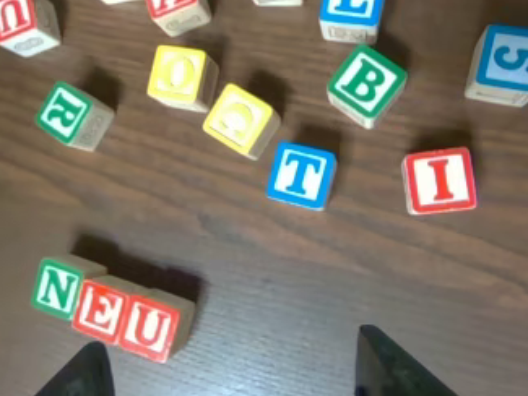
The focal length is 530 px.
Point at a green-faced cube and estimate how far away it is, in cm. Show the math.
Pixel: (369, 81)
Endpoints: (346, 113), (385, 59)
Apparent size = sqrt((385 - 346)^2 + (113 - 59)^2) = 67 px
Actual size ≈ 3.3 cm
Depth = focal length * actual size / apparent size = 530 * 3.3 / 67 = 26.1 cm
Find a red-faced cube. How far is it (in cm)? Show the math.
Pixel: (437, 171)
Endpoints: (404, 186), (473, 177)
Apparent size = sqrt((473 - 404)^2 + (186 - 177)^2) = 70 px
Actual size ≈ 3.2 cm
Depth = focal length * actual size / apparent size = 530 * 3.2 / 70 = 24.2 cm
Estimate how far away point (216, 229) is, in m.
0.31
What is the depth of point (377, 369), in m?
0.08
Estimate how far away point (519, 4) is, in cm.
27.7
